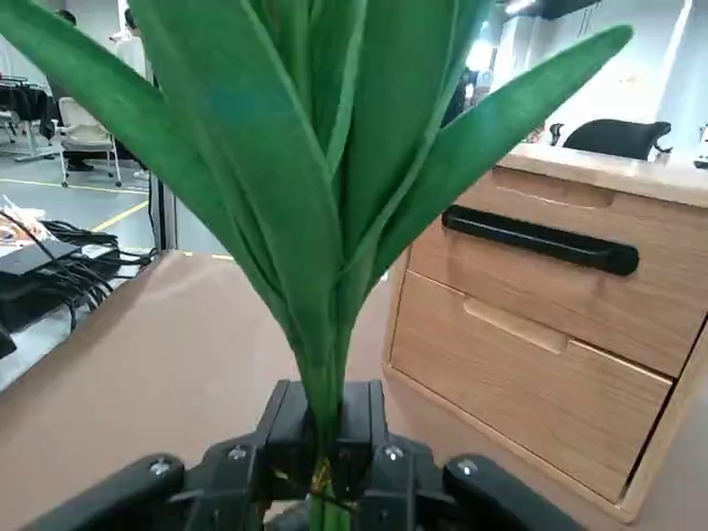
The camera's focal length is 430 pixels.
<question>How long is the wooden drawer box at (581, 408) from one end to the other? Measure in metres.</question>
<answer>0.298 metres.</answer>
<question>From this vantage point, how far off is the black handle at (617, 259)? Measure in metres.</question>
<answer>0.380 metres.</answer>
